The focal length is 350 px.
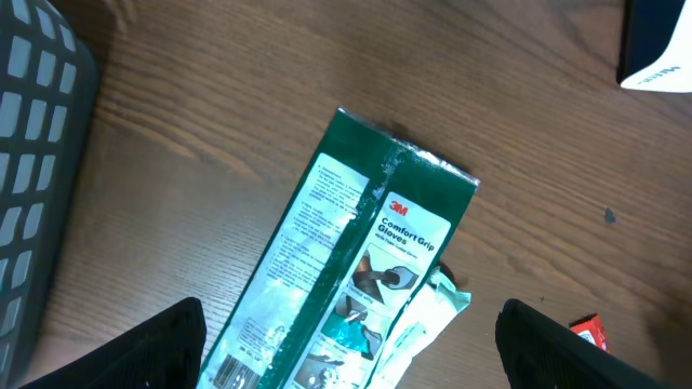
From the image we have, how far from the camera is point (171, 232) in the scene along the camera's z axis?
31.2cm

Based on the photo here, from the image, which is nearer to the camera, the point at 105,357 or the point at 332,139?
the point at 105,357

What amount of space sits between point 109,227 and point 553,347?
34.6cm

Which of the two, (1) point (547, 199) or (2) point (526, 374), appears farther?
(1) point (547, 199)

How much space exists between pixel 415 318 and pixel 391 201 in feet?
0.34

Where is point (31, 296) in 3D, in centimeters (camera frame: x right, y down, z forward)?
(-25.5, 8.2, 27.9)

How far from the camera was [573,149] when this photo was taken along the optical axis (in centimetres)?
33.5

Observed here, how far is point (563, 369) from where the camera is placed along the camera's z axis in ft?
0.22

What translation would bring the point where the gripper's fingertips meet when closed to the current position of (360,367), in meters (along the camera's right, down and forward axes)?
(0.011, 0.111, 0.197)

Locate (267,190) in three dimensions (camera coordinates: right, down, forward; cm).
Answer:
(-7.3, -0.4, 31.6)

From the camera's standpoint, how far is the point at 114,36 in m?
0.30

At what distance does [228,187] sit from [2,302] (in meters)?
0.17

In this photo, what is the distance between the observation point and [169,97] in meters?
0.31

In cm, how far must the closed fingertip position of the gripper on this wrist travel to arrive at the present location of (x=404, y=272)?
20.5

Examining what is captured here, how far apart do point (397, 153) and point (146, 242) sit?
0.23m

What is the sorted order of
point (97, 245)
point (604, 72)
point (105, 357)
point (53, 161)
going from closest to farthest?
point (105, 357)
point (53, 161)
point (97, 245)
point (604, 72)

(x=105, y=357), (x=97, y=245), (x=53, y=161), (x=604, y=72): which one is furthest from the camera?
(x=604, y=72)

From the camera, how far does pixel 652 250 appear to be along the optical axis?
345 mm

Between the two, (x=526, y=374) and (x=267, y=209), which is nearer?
(x=526, y=374)

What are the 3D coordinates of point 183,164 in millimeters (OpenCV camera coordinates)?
(-146, -27, 310)

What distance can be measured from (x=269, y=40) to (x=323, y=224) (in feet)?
0.56

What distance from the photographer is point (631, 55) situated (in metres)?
0.32

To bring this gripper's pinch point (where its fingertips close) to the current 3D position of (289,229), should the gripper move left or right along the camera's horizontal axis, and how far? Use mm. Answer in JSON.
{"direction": "left", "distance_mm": 51}

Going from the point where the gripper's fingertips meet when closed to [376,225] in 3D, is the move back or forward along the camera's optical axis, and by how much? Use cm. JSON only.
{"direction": "forward", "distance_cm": 20.2}

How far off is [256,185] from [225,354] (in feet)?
0.50

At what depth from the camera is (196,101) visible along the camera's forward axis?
0.31 meters

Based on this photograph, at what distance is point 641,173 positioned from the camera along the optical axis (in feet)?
1.12
